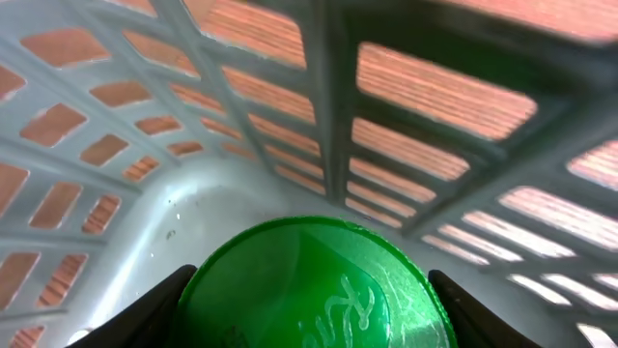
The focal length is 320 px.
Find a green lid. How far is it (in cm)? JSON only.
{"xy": [307, 284], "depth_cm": 6.8}
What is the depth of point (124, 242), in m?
0.166
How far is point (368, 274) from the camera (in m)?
0.069
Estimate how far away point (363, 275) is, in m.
0.069
